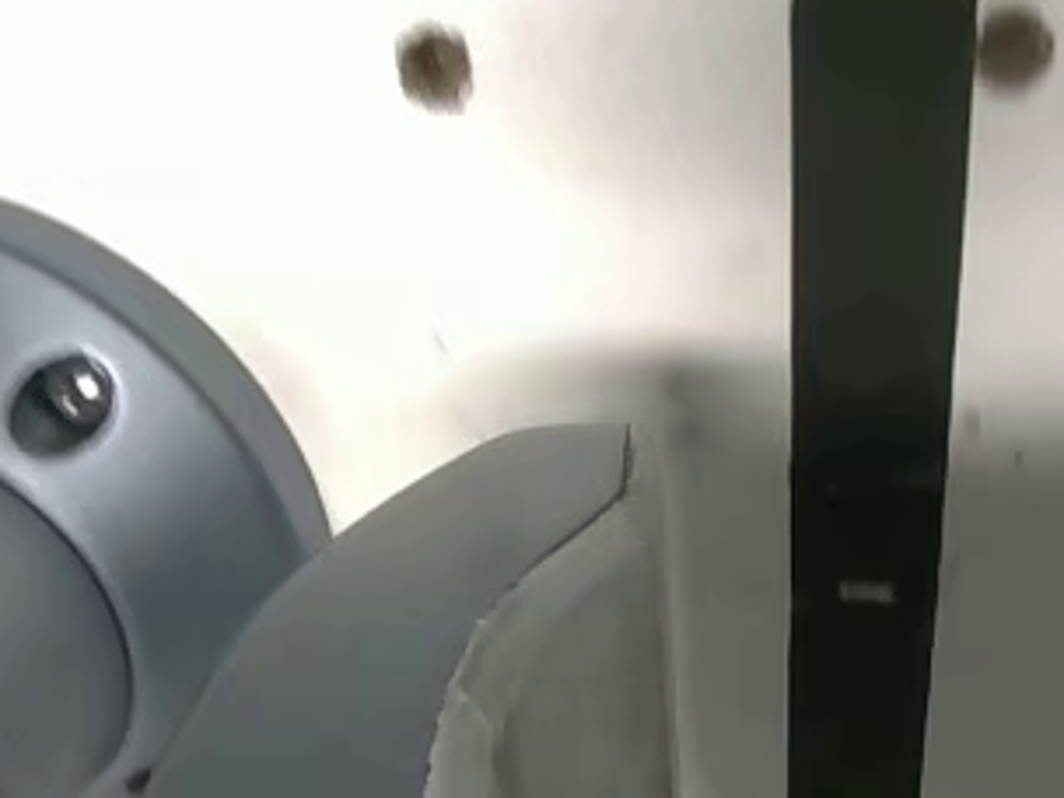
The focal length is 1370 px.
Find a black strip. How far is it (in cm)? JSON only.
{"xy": [883, 29], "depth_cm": 14.8}
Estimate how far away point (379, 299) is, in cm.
17.1
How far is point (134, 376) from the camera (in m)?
0.167
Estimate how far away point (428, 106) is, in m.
0.158
